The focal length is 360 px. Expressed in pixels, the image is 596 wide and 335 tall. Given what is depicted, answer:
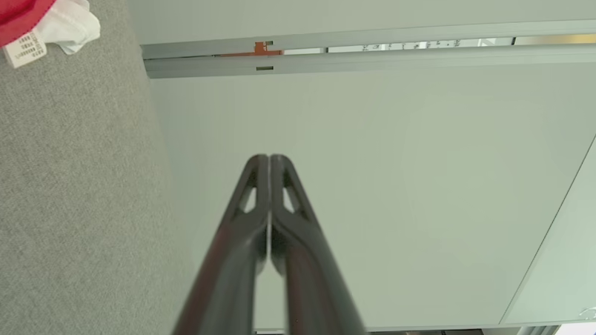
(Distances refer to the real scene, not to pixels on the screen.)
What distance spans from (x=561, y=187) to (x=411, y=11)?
609mm

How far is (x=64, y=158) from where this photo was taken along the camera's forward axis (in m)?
0.223

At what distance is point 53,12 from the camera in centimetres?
17.9

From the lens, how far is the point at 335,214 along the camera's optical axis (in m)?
0.963

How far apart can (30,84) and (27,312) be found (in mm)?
131

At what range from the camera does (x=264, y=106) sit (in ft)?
2.533

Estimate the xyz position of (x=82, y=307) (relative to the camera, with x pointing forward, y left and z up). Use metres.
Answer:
(0.242, 0.151, -0.100)

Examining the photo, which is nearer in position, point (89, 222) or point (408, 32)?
point (89, 222)

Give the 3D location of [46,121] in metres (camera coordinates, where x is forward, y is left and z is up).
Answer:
(0.205, 0.155, 0.028)

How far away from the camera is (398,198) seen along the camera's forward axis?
3.093ft

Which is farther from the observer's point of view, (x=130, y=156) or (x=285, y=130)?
(x=285, y=130)

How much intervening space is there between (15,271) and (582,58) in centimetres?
94.5

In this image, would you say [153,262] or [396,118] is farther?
[396,118]

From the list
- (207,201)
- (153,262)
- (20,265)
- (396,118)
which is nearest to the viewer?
(20,265)

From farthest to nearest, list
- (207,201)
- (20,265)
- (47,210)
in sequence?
(207,201) > (47,210) > (20,265)

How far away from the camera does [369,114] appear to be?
799 mm

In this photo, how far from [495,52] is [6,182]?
2.665 ft

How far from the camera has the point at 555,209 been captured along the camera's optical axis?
986mm

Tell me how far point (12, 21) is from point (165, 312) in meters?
0.365

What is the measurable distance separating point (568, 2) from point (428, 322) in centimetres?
98.3

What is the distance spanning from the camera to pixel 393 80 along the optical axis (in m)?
0.757

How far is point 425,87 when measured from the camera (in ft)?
2.524

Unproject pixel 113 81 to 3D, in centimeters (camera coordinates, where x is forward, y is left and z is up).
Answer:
(29.6, 16.0, 7.6)
